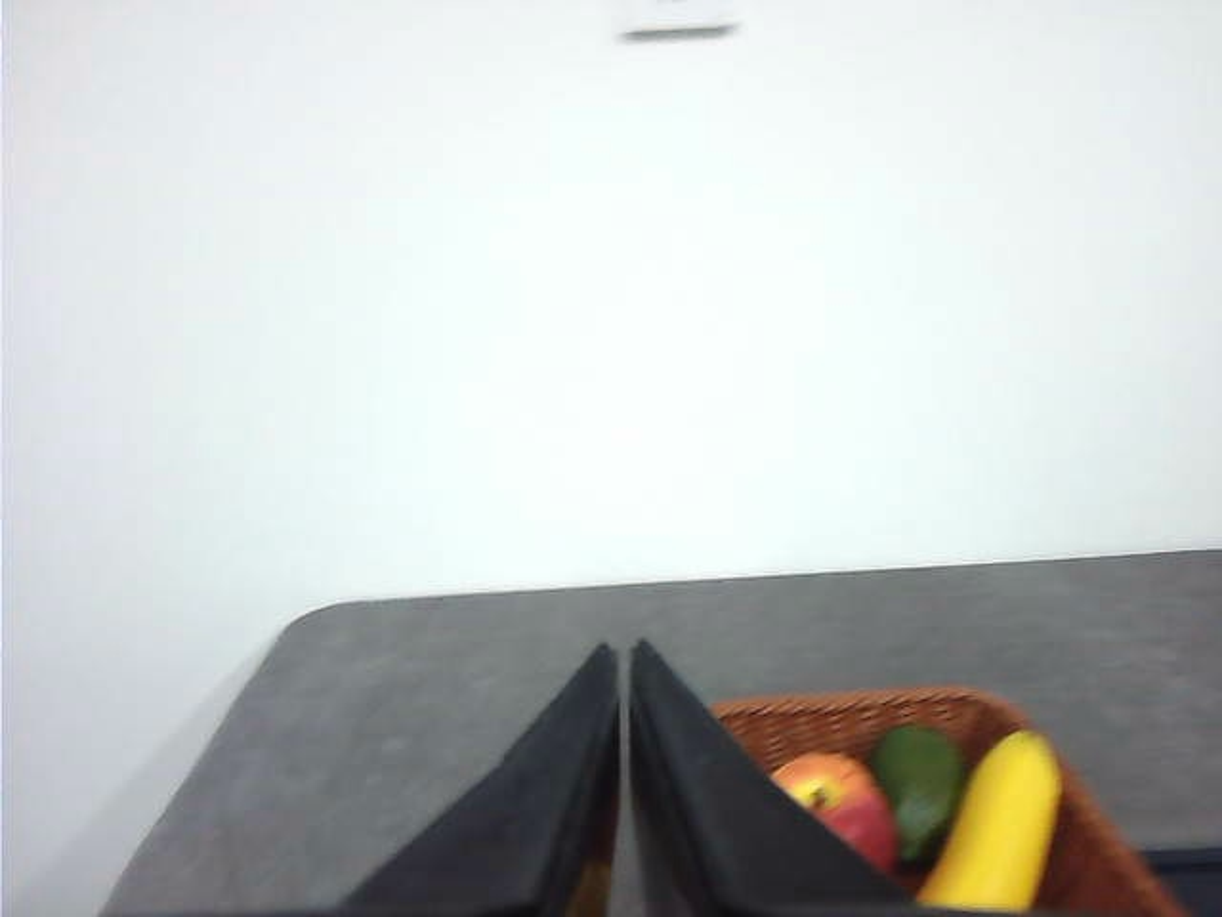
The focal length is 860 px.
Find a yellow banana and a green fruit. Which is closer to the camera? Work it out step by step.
Yellow banana: pixel (990, 864), depth ≈ 39.5 cm
Green fruit: pixel (919, 765), depth ≈ 45.2 cm
Depths: 39.5 < 45.2
Closer to the camera: yellow banana
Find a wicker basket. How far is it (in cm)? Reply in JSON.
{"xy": [1096, 877], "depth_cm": 39.9}
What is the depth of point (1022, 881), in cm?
39.2
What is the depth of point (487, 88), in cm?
64.1
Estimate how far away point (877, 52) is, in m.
0.651
